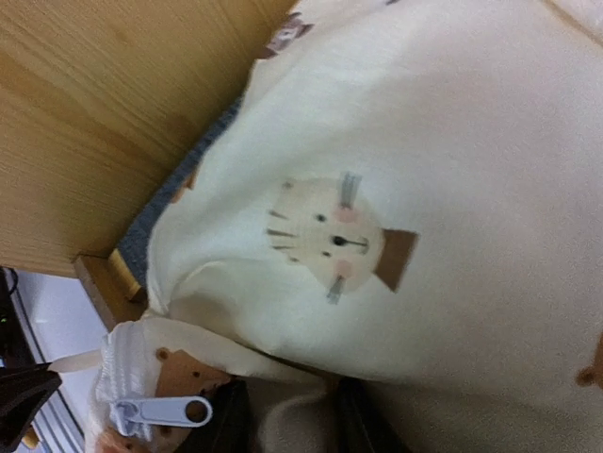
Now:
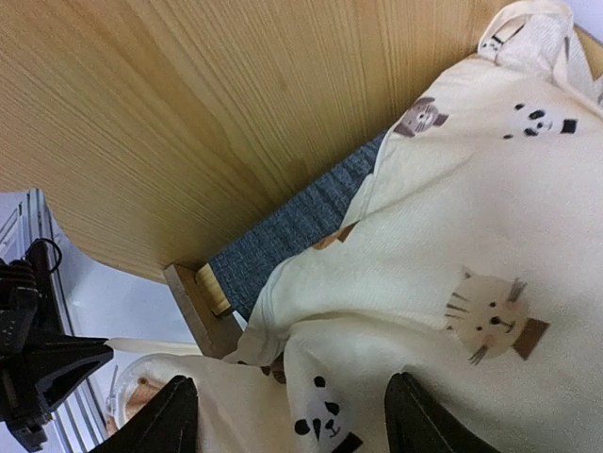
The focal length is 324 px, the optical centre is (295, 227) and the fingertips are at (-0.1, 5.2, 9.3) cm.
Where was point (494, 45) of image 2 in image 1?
out of view
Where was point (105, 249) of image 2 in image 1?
[3, 250]
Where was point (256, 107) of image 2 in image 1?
[100, 66]
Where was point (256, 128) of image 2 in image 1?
[109, 89]
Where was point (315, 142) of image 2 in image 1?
[189, 92]
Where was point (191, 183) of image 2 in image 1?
[61, 162]
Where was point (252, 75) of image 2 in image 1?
[83, 35]
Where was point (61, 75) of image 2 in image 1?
out of view
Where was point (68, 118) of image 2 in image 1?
out of view
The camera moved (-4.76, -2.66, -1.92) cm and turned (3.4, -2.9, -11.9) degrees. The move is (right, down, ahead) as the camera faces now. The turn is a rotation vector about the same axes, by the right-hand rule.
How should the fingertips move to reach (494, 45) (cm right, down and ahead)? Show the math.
Match in image 1: out of view, so can't triangulate
Estimated depth ≈ 16.8 cm
Right of the camera ≈ 13.6 cm
Down from the camera ≈ -12.3 cm
From the fingertips = (right, down, depth) - fingertips = (13.6, -12.3, 16.8) - (-0.1, 5.2, 9.3) = (13.7, -17.5, 7.5) cm
If I closed now, would that point be between the fingertips? no
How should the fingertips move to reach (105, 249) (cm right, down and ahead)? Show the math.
Match in image 1: (3, 250)
Lens distortion: too large to triangulate
Estimated depth ≈ 15.0 cm
Right of the camera ≈ -10.0 cm
Down from the camera ≈ 1.2 cm
From the fingertips = (right, down, depth) - fingertips = (-10.0, 1.2, 15.0) - (-0.1, 5.2, 9.3) = (-9.9, -4.0, 5.7) cm
If I closed now, would that point be between the fingertips? no
